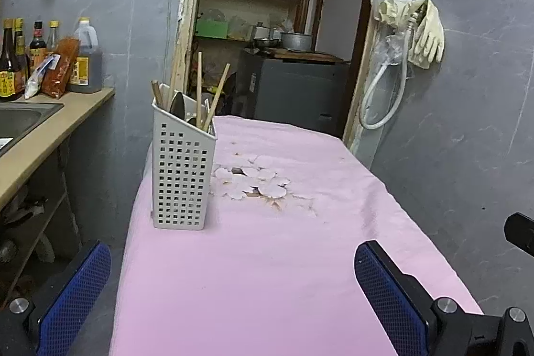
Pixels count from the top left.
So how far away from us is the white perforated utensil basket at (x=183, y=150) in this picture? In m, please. 0.334 m
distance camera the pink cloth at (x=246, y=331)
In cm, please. 25.7 cm
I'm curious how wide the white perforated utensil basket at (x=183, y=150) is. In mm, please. 70 mm
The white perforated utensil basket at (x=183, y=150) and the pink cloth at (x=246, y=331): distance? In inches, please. 8.2 in
